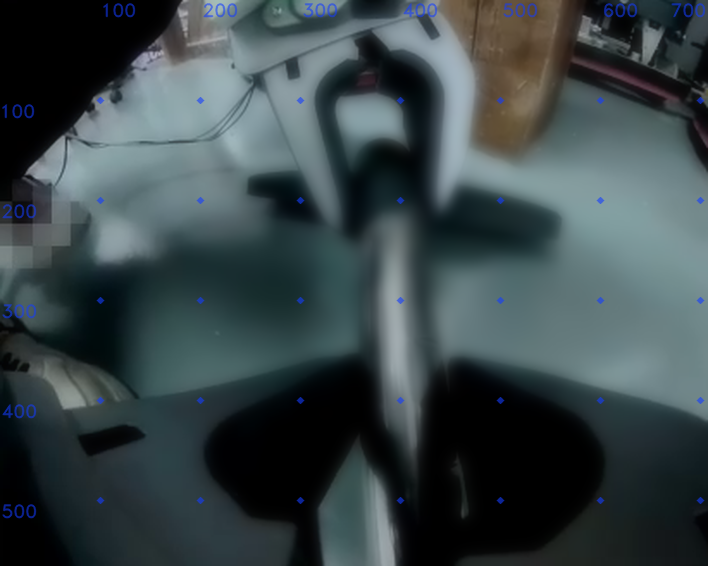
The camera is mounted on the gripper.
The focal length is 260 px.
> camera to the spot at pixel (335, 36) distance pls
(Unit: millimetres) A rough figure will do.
Close to 89 millimetres.
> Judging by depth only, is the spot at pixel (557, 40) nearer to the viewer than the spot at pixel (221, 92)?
yes
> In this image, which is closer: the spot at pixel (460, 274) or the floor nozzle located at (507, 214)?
The floor nozzle located at (507, 214) is nearer.
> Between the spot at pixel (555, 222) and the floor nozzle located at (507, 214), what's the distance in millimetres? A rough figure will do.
It comes to 41 millimetres.
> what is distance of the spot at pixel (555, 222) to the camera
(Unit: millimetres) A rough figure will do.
Around 148 millimetres.
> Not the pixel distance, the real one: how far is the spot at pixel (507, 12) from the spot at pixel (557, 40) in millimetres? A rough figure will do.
Approximately 52 millimetres.
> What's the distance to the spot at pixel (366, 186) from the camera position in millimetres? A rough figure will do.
It's roughly 132 millimetres from the lens.
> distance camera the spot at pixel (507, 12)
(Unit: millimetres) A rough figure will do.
Maybe 122 millimetres.
